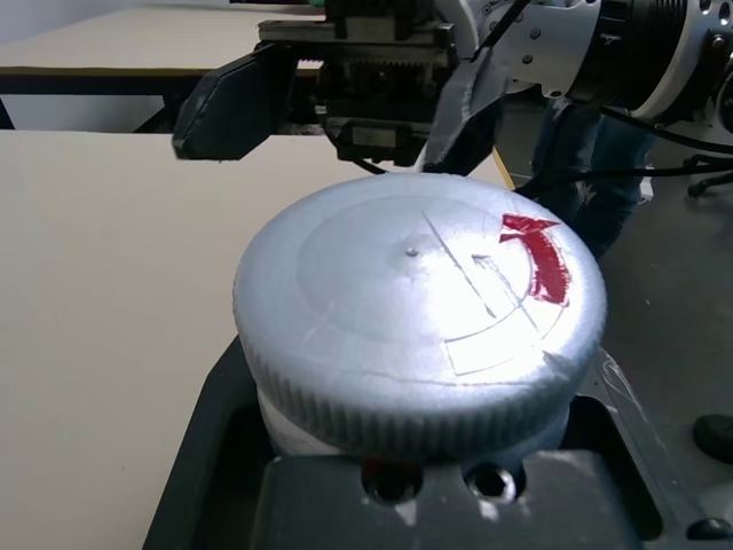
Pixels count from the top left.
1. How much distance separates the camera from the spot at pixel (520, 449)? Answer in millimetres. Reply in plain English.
The estimated depth of the spot at pixel (520, 449) from the camera is 65 mm.
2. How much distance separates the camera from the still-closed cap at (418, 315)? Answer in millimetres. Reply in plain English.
The estimated depth of the still-closed cap at (418, 315) from the camera is 69 mm.
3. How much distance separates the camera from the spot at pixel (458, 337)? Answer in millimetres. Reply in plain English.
The estimated depth of the spot at pixel (458, 337) from the camera is 66 mm.
